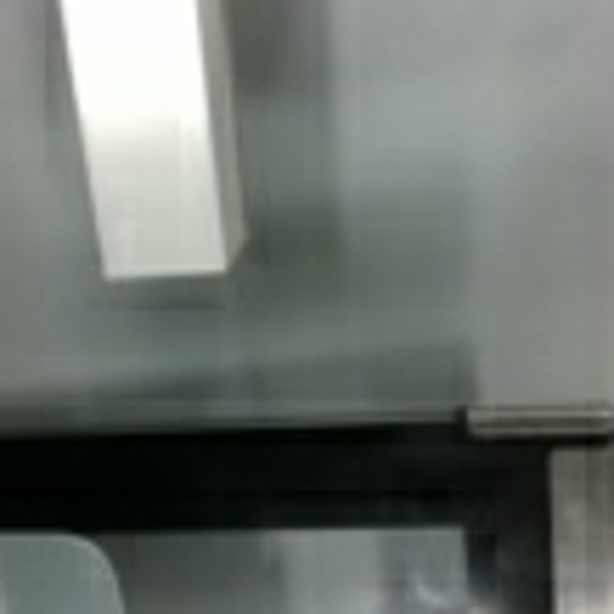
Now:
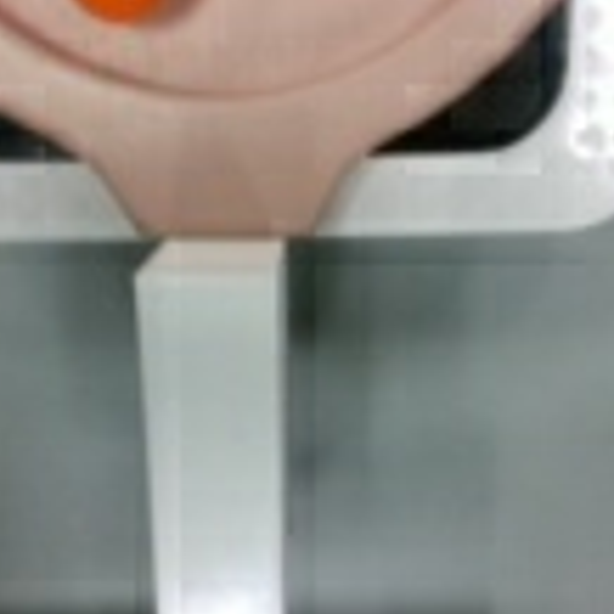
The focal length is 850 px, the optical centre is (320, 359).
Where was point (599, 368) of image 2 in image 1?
[568, 97]
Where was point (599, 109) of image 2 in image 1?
out of view
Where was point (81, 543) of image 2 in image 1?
[65, 323]
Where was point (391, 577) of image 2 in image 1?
[373, 341]
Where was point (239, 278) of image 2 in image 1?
out of view
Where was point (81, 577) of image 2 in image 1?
[68, 358]
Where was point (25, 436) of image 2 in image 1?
[0, 213]
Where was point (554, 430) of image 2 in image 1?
[526, 169]
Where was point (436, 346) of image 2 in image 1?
[400, 88]
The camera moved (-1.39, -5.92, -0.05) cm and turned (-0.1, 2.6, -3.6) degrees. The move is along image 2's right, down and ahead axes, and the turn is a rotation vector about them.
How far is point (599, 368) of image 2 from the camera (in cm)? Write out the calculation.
In image 1: (568, 97)
Lens distortion: small
Without the rotation = (568, 97) rotated by (0.1, -2.6, 3.6) degrees = (543, 113)
Disparity in y = 113 - 368 = -255 px
Pixels from centre = 113 - 359 = -246 px
Depth = (focal length * move down - pixels from centre * move ahead) / disparity = (850 * (-5.92) - (-246) * (-0.05)) / (-255) = (-5032 - 12.3) / (-255) = -5044.3 / (-255) = 19.8 cm
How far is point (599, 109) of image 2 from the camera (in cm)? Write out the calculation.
In image 1: out of view, so can't triangulate
Estimated depth: about 14.9 cm
